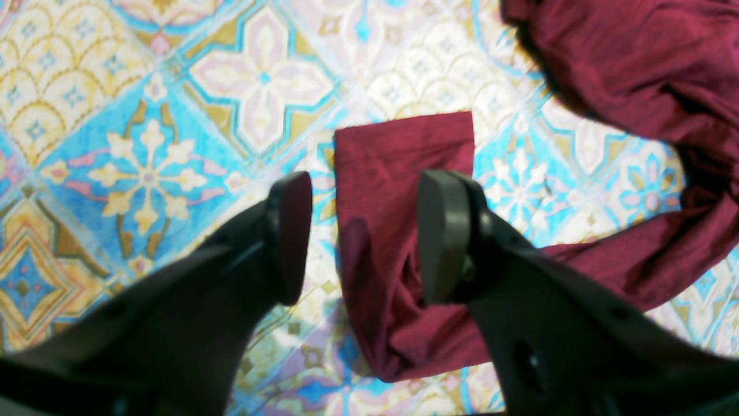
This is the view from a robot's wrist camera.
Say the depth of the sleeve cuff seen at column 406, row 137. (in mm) approx. 215 mm
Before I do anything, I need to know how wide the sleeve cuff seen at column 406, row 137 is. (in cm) approx. 2.3 cm
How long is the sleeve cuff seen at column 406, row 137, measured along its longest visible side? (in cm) approx. 9.8 cm
